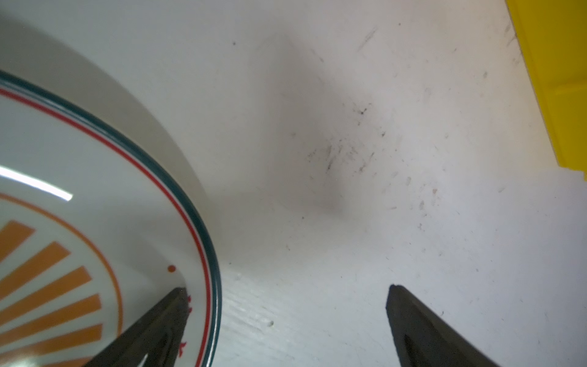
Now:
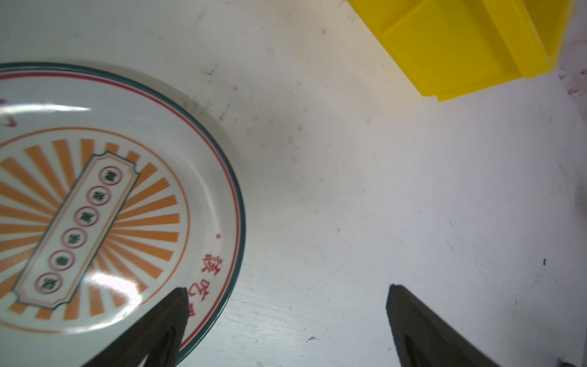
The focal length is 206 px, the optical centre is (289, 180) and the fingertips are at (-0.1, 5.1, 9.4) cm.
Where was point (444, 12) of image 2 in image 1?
out of view
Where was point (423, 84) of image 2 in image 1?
[570, 158]
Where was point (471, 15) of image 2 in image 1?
out of view
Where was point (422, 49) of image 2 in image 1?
out of view
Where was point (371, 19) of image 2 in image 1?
[541, 71]
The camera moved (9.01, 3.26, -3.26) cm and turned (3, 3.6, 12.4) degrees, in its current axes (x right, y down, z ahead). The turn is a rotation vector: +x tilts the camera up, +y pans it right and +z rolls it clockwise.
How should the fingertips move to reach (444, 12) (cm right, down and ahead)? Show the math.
In image 1: out of view, so can't triangulate
Depth by eye ≈ 16.4 cm
Right of the camera ≈ 12.4 cm
Down from the camera ≈ -12.5 cm
From the fingertips = (right, down, depth) - fingertips = (12.4, -12.5, 16.4) - (-0.1, 5.1, 9.4) = (12.5, -17.6, 7.0) cm
Between the fingers? no
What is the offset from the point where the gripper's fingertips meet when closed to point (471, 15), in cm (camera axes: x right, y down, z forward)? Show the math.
In image 1: out of view, so can't triangulate
Depth by eye ≈ 15.8 cm
Right of the camera ≈ 14.0 cm
Down from the camera ≈ -11.9 cm
From the fingertips = (right, down, depth) - fingertips = (14.0, -11.9, 15.8) - (-0.1, 5.1, 9.4) = (14.1, -17.0, 6.4) cm
Between the fingers? no
